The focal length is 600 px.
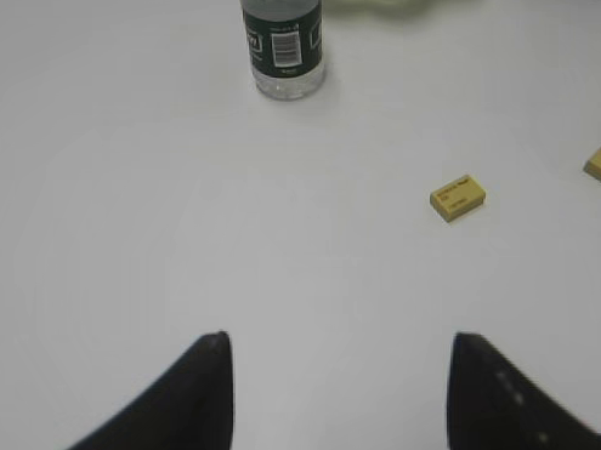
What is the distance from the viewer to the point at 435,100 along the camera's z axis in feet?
1.555

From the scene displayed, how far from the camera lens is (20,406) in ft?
1.167

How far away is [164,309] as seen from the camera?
1.261ft

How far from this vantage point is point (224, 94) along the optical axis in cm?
49.3

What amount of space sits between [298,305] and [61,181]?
0.677 ft

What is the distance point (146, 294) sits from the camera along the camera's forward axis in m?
0.392

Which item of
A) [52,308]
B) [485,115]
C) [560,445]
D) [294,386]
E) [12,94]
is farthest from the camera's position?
[12,94]

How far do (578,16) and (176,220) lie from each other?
15.39 inches

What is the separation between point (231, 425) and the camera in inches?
4.70

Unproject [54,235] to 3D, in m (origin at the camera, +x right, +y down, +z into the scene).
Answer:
(-0.170, 0.007, 0.423)

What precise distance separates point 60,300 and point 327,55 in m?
0.289

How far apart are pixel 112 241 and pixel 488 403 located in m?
0.361

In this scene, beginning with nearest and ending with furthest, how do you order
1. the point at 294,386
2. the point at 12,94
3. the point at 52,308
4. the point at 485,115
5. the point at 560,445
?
1. the point at 560,445
2. the point at 294,386
3. the point at 52,308
4. the point at 485,115
5. the point at 12,94

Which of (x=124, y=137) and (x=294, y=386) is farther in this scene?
(x=124, y=137)

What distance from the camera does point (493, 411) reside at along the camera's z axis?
90 mm

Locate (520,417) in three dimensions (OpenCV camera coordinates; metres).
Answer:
(0.031, 0.027, 0.085)

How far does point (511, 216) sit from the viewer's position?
15.99 inches

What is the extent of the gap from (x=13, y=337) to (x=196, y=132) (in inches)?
7.60

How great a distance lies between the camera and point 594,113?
45.4 centimetres

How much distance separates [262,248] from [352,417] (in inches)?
5.03

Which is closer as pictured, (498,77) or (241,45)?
(498,77)

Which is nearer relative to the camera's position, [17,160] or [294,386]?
[294,386]

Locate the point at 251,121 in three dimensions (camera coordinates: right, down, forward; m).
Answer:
(-0.038, -0.082, 0.474)
